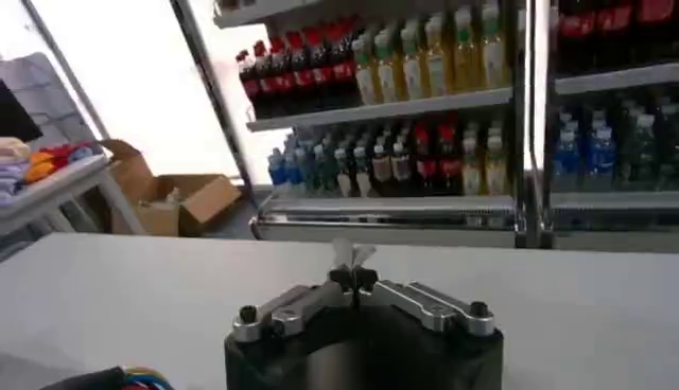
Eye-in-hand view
The estimated depth of point <592, 124> from the camera is 95cm.
Point <168, 184> has a depth from the camera of 259cm.
Weighing point <486, 46> against point <136, 91> for camera distance, the nearer is point <486, 46>.
From the camera's viewpoint, the farther of point <397, 20> and point <80, 21> is point <80, 21>.
Point <49, 199> sits 102cm from the camera.
